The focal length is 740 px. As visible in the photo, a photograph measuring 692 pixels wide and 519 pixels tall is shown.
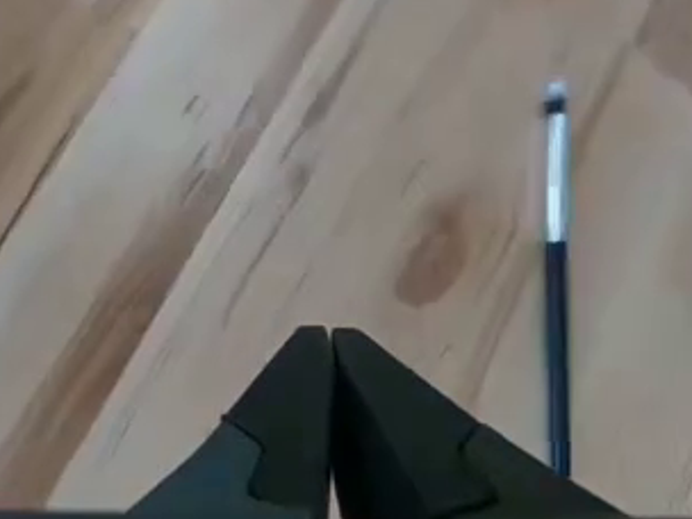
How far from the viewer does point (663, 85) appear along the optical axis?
25.9cm

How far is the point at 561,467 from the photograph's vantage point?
0.24m

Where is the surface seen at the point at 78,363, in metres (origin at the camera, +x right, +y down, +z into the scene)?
(-0.071, 0.028, 0.191)

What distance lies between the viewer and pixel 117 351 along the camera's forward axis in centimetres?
19.4

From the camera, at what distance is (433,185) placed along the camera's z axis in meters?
0.23

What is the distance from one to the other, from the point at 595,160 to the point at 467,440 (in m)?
0.20

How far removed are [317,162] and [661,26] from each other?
0.439ft

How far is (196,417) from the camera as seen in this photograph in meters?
0.20

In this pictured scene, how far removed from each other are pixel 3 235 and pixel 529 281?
0.16 metres

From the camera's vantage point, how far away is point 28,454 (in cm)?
18.5

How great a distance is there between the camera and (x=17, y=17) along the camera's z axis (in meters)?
0.19

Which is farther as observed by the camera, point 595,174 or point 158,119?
point 595,174

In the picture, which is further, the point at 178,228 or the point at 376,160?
the point at 376,160

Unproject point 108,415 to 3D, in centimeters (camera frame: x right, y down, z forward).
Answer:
(-6.4, 4.2, 19.3)

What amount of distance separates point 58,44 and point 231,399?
0.11 metres

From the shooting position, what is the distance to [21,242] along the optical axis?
0.19m

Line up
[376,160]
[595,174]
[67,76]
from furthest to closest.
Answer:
[595,174], [376,160], [67,76]

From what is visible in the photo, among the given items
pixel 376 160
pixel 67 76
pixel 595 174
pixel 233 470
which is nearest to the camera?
pixel 233 470

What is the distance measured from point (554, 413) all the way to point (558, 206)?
0.07 metres

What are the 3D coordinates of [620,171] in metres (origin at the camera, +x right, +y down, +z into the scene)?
(0.089, -0.029, 0.251)

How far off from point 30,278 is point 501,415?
0.473 ft

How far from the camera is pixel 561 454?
0.24 metres

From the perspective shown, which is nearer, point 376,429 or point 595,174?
point 376,429
